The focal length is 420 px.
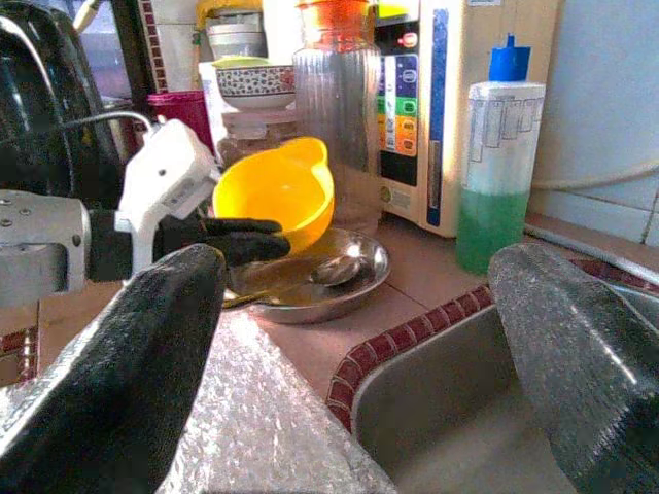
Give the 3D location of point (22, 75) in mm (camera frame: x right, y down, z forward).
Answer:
(-295, -159, 395)

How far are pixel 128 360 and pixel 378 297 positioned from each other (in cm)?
31.9

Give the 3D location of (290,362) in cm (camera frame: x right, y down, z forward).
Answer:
(-2.6, 8.2, 27.9)

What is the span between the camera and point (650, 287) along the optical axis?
0.368 metres

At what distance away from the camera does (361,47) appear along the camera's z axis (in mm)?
420

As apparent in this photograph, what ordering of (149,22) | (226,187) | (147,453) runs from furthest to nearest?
(149,22) → (226,187) → (147,453)

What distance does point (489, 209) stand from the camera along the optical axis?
36.5 cm

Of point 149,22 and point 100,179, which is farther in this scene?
point 149,22

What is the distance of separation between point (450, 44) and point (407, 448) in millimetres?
353

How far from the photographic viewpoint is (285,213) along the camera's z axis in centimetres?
39.8

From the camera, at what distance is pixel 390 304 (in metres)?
0.359

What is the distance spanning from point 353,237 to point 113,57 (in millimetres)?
707

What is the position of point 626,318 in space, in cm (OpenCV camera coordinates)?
(4.7, 1.2, 6.5)

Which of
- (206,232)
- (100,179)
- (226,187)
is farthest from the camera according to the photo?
(100,179)

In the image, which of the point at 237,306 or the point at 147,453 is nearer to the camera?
the point at 147,453

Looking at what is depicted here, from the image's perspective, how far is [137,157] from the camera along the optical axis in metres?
0.257

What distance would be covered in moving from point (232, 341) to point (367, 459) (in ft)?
0.448

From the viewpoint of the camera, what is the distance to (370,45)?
0.425 m

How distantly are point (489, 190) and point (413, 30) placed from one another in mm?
172

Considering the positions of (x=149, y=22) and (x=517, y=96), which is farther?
(x=149, y=22)

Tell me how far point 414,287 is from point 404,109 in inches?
7.34

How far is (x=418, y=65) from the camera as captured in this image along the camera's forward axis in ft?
1.303

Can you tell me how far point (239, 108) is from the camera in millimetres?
481
